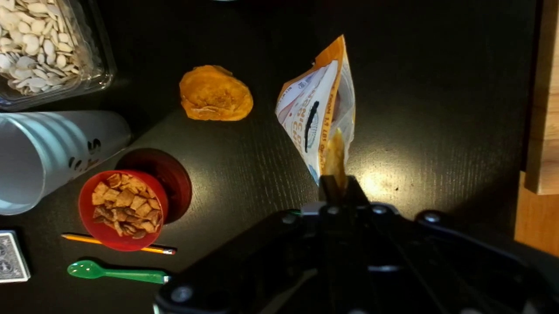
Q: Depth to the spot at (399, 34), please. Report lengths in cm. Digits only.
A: 38.9
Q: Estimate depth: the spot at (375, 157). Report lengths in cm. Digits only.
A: 43.0
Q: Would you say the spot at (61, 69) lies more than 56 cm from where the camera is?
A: No
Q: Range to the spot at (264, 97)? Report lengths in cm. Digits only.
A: 42.6
